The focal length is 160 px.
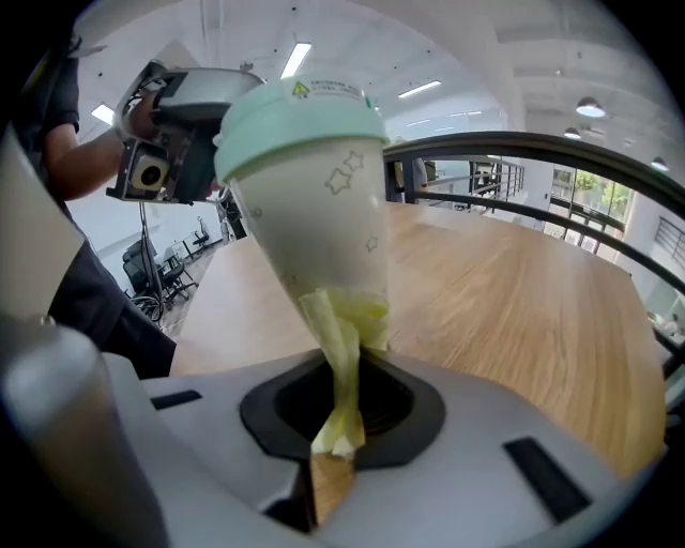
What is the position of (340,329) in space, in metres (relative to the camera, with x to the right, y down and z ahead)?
(-0.004, 0.032, 0.083)

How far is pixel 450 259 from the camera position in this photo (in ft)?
0.80

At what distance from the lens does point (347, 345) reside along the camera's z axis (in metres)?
0.08

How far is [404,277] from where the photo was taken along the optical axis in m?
0.23

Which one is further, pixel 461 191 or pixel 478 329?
pixel 461 191

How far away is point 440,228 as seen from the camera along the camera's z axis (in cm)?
35.6

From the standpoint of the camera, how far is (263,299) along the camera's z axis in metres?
0.26

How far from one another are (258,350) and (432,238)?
0.37m

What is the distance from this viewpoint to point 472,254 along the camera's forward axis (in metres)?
0.24

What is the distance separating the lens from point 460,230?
328 millimetres

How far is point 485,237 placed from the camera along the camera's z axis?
0.930 ft

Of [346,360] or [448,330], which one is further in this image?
[448,330]

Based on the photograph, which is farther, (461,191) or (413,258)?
(461,191)

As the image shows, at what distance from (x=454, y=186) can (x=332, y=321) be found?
1912 mm

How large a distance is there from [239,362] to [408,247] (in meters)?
0.33

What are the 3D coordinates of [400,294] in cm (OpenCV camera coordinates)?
(6.9, 3.4, 20.4)
